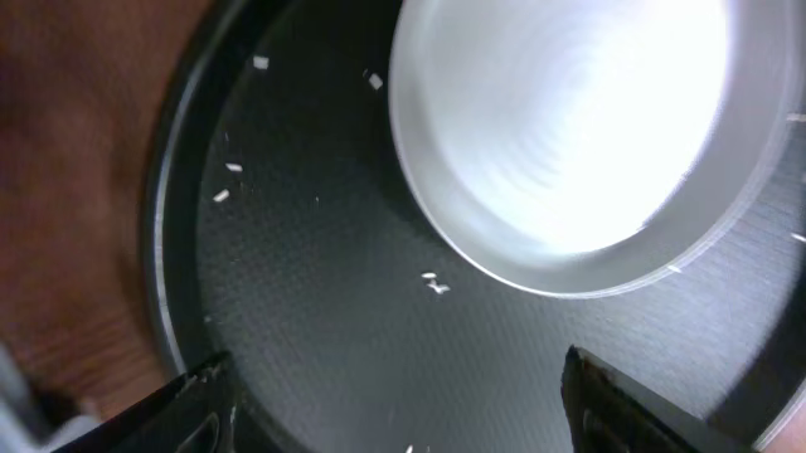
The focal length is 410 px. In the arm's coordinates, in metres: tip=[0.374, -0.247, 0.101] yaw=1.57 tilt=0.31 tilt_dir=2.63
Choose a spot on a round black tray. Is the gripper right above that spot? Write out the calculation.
Round black tray: at (384, 366)
Where the gripper would land: (369, 257)
Error right in the picture ~ 0.008 m
Error up in the picture ~ -0.059 m
Picture right, in the arm's axes = (cos(yaw), sin(yaw)) = (cos(1.57), sin(1.57)) = (0.001, 1.000)
Picture up, in the arm's axes = (-sin(yaw), cos(yaw)) = (-1.000, 0.001)
Move = error right * picture right + error up * picture up = 0.008 * (0.001, 1.000) + (-0.059) * (-1.000, 0.001) = (0.059, 0.008) m
Goal = tip + move = (0.374, -0.247) + (0.059, 0.008) = (0.433, -0.239) m
Length of the move = sqrt(0.059**2 + 0.008**2) = 0.060 m
Lined up (within 0.02 m)? 0.060 >= 0.02, so no
